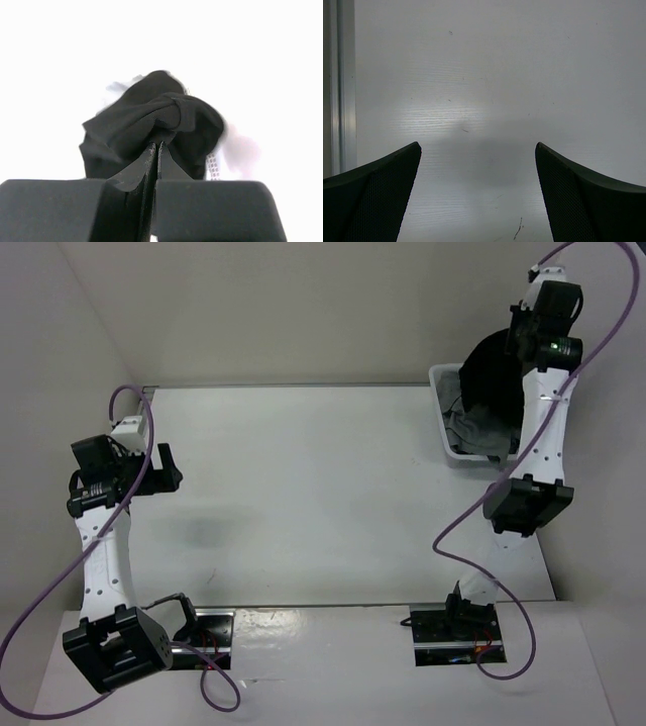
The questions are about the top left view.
Question: Guess how far the spot at pixel (240, 129) is from the lens. Give it in inches. Number only.
Answer: 14.6

Question: Checking: how far is the spot at pixel (125, 62) from the spot at pixel (193, 221), in inches? Number only.
Answer: 19.5

Question: Depth reading at the spot at pixel (74, 86), in inches? Number only.
Answer: 21.0

Question: I need to know: is the spot at pixel (96, 55) nearer the camera than the spot at pixel (193, 221) is? Return a boolean.
Answer: false

Question: What depth does the camera see the spot at pixel (17, 104) at, in inches? Number only.
Answer: 19.9

Question: Let me check the distance from the spot at pixel (240, 129) to the spot at pixel (96, 55). Give it in inches. Number only.
Answer: 15.1

Question: Find the depth of the spot at pixel (125, 62). Give it in inches. Number only.
Answer: 19.2

